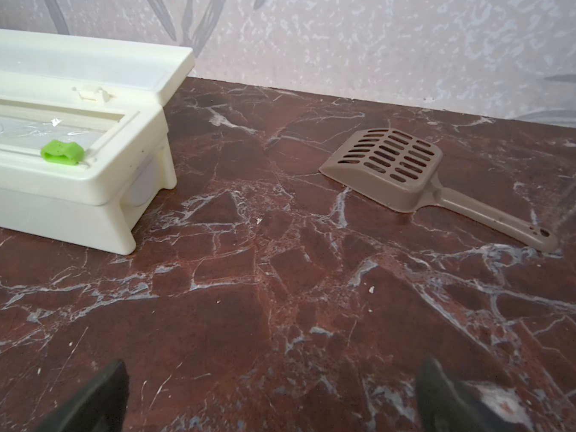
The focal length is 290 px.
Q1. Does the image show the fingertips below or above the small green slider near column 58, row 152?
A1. below

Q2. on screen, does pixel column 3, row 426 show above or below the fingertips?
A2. below

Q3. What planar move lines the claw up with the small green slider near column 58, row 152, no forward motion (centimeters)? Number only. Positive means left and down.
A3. [+13, -4]

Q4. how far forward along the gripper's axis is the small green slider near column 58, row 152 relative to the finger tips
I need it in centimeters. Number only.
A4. 10

